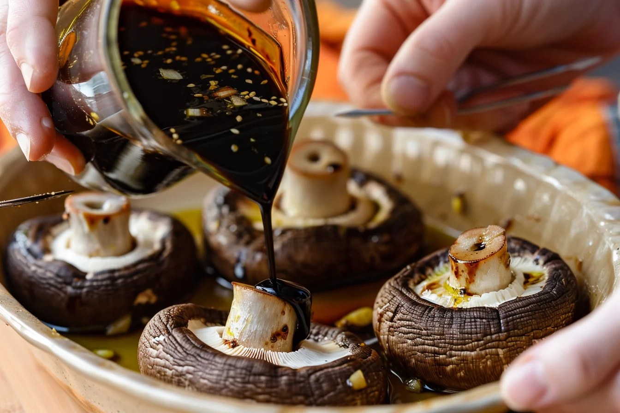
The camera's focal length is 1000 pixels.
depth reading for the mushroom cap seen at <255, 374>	30.4 centimetres
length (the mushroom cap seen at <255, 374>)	7.8 centimetres
